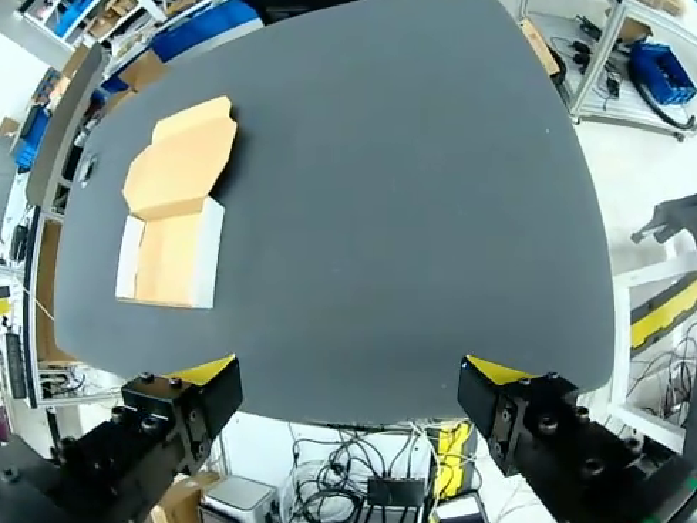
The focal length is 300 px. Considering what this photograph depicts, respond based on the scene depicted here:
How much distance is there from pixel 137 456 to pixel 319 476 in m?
1.131

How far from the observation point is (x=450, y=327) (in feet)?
0.937

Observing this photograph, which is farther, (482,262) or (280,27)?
(280,27)

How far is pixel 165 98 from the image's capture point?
0.513m

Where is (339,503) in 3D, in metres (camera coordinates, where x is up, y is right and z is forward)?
(-0.907, -0.039, 0.848)

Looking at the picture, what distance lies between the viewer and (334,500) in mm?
854

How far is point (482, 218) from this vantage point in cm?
29.6

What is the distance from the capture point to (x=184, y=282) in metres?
0.385

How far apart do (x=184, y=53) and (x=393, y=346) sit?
9.512 ft

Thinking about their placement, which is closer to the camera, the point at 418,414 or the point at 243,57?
the point at 418,414

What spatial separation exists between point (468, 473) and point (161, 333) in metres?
1.103

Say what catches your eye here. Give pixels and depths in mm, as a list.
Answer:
- box (171, 239): 408 mm

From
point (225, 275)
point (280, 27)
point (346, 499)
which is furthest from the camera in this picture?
point (346, 499)

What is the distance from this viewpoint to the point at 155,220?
0.428 m

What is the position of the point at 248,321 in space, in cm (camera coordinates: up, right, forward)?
(-7.4, -12.2, 34.6)

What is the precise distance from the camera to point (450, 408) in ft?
0.883

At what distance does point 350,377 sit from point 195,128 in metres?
0.425

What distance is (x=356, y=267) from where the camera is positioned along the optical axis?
12.72 inches
